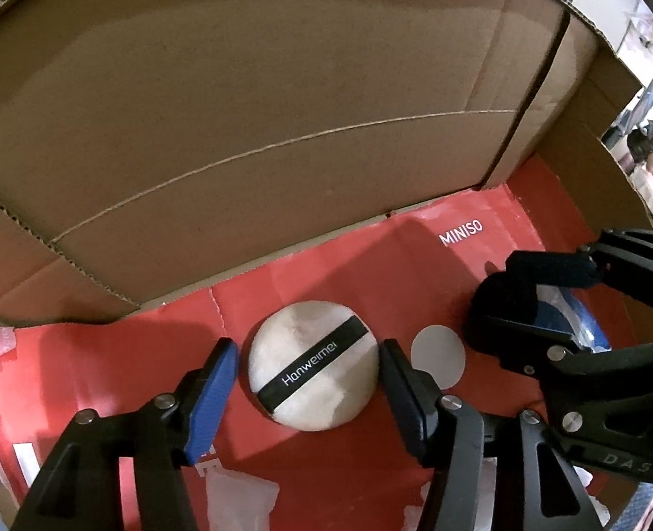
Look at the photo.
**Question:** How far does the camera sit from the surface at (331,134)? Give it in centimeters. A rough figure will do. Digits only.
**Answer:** 9

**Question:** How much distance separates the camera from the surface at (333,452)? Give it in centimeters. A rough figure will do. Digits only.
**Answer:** 11

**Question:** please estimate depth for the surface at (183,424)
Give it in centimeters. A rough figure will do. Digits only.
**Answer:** 6

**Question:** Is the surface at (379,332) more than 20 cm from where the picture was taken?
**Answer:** nope

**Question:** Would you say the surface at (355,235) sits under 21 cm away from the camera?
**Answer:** yep

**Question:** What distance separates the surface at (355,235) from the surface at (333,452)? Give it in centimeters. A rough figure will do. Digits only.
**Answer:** 10

